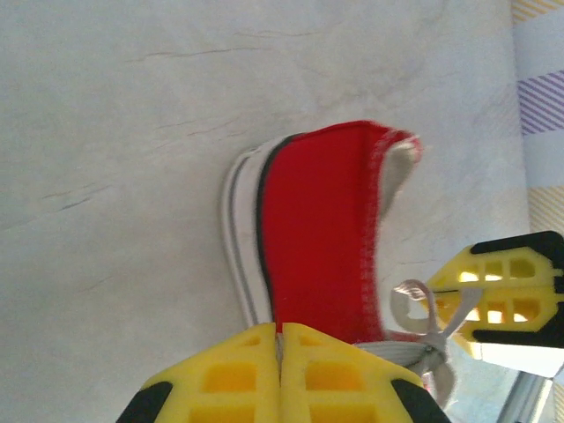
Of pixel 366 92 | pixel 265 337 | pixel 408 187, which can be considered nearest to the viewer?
pixel 265 337

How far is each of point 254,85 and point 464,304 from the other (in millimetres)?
144

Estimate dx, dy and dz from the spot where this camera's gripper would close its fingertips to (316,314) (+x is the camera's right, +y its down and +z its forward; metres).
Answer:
(0.014, 0.002, 0.034)

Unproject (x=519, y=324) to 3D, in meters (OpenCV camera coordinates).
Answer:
(0.104, 0.048, 0.147)

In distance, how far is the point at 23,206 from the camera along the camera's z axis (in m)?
0.103

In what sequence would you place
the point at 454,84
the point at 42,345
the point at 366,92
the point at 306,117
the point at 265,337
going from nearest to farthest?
1. the point at 265,337
2. the point at 42,345
3. the point at 306,117
4. the point at 366,92
5. the point at 454,84

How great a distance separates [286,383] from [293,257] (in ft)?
0.222

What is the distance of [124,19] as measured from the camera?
125mm

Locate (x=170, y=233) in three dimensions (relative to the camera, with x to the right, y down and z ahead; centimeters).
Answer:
(-4.1, 0.8, 13.5)

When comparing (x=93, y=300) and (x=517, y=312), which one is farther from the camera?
(x=517, y=312)

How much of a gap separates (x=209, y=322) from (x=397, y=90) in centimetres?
21.4

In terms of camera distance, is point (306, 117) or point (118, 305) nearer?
point (118, 305)

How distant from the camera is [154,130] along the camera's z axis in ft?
0.431

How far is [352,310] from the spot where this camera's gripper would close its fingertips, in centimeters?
4.0

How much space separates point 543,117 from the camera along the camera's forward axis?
54.6 centimetres

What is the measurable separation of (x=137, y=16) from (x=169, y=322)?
0.382 ft

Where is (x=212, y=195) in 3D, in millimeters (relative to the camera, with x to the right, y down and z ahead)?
(-27, -7, 148)

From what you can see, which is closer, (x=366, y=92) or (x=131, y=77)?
(x=131, y=77)

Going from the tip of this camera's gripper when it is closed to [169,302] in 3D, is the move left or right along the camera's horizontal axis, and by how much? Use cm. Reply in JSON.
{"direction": "left", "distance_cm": 4.2}

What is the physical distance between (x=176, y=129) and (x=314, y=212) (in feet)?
0.210

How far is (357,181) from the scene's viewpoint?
0.119 metres

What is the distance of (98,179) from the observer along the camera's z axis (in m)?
0.117

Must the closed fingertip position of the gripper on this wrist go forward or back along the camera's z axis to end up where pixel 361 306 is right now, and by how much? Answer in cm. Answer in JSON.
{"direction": "forward", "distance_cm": 2.9}

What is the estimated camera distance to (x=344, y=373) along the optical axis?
72 millimetres

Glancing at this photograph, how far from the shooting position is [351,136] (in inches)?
4.79

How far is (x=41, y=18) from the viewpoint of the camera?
10.8 centimetres

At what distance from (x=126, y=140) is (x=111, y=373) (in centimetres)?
8.2
